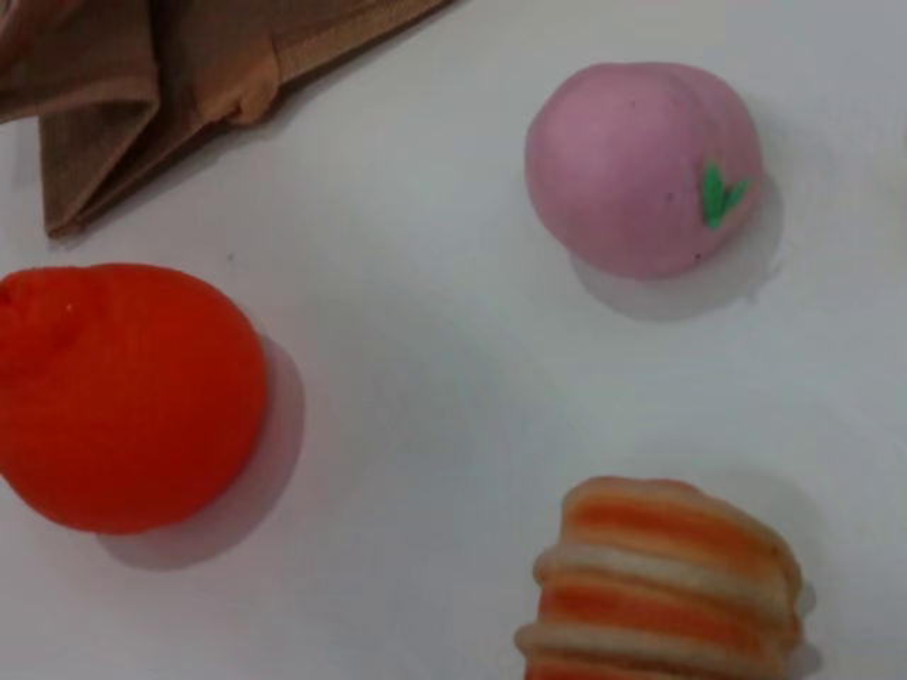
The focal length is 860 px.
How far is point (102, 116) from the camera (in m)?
0.337
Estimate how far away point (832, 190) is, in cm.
23.9
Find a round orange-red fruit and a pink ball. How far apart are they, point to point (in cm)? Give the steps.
Round orange-red fruit: at (122, 395), depth ~ 22.9 cm
Pink ball: at (638, 162), depth ~ 20.5 cm
Gap across the image ~ 14.4 cm
Depth gap = 22.9 - 20.5 = 2.4 cm
Straight-line distance = sqrt(gap across the image**2 + depth gap**2) = sqrt(14.4**2 + 2.4**2) = 14.6 cm
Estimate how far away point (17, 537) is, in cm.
29.9
